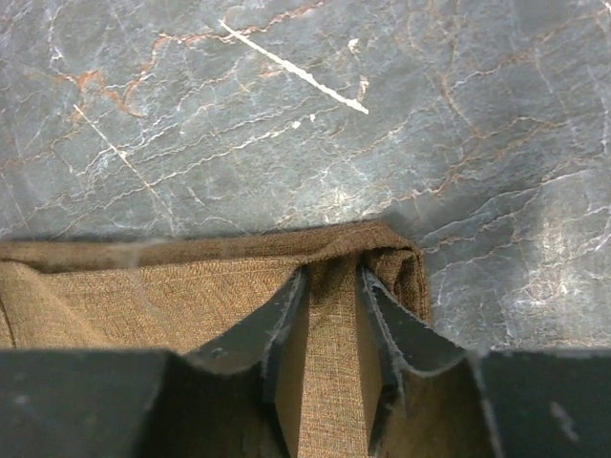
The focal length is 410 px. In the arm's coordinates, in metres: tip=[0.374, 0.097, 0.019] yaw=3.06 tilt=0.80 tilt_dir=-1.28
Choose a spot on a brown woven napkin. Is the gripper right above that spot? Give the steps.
Brown woven napkin: at (69, 295)
Going straight down, the gripper lands at: (335, 273)
Error right in the image ≈ -0.142 m
Error up in the image ≈ -0.025 m
Image right, in the arm's axes = (cos(yaw), sin(yaw)) = (cos(3.06), sin(3.06)) = (-0.997, 0.082)
Image up, in the arm's axes = (-sin(yaw), cos(yaw)) = (-0.082, -0.997)
Move = error right · image right + error up · image up = -0.142 · (-0.997, 0.082) + (-0.025) · (-0.082, -0.997) = (0.144, 0.013) m
Goal = tip + move = (0.374, 0.097) + (0.144, 0.013) = (0.518, 0.110) m
Distance to move = √(0.144² + 0.013²) = 0.145 m
Lined up (within 0.02 m)? 0.145 ≥ 0.02, so no
